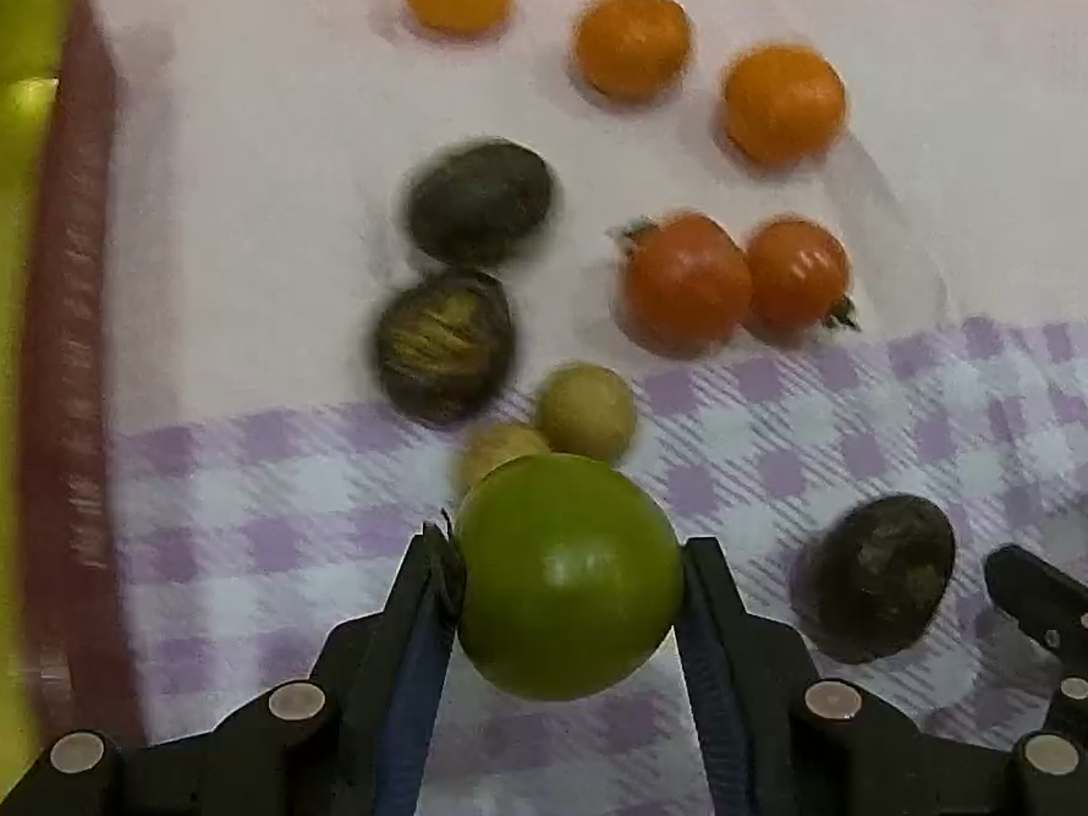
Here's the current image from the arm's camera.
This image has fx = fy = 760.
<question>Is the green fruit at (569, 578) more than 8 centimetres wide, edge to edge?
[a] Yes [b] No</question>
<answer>[b] No</answer>
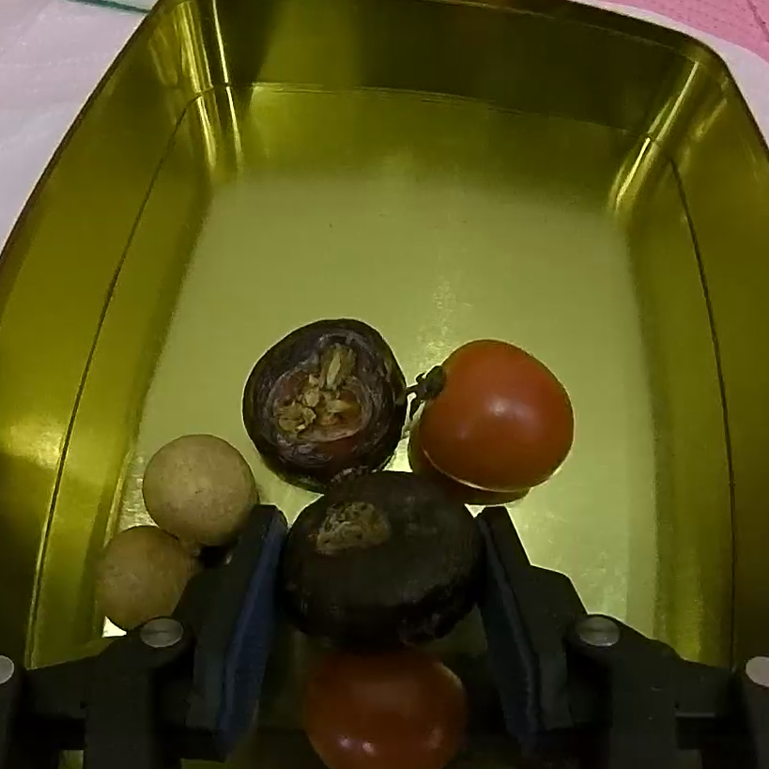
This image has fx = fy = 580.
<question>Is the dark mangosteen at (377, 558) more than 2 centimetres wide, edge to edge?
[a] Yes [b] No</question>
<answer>[a] Yes</answer>
